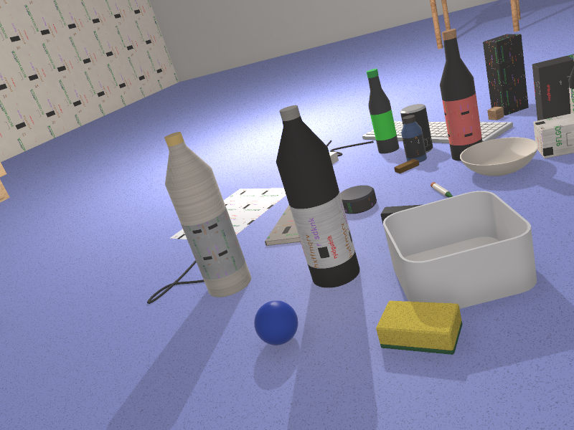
The depth of the marker at (441, 190) is 1077 mm.
Given point (230, 212) and point (262, 356), the farther one from the lens is point (230, 212).
From the camera's viewpoint, the closer of point (93, 188) and the bottle at (316, 203) is the bottle at (316, 203).
The camera sees point (509, 263) at a depth of 699 mm.
From the bottle at (316, 203) to point (262, 356) it is 252 mm.
From the look of it, the bin at (456, 234) is 878 mm from the camera.
Looking at point (522, 211) and point (336, 380), the camera sits closer to point (336, 380).
The range from the camera to point (394, 282) is 835 mm.
